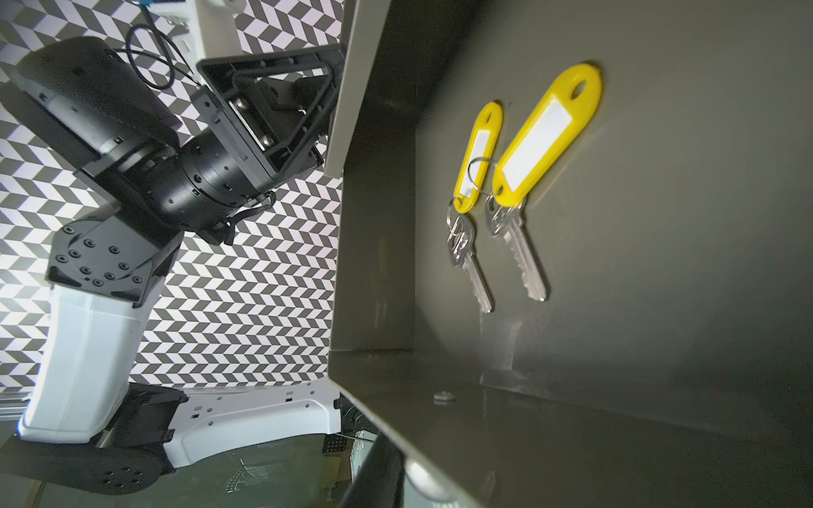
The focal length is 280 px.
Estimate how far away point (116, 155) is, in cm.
19.8
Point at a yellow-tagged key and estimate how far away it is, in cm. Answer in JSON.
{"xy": [563, 111], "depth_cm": 8.6}
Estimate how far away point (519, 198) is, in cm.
10.7
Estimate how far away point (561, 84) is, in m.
0.086
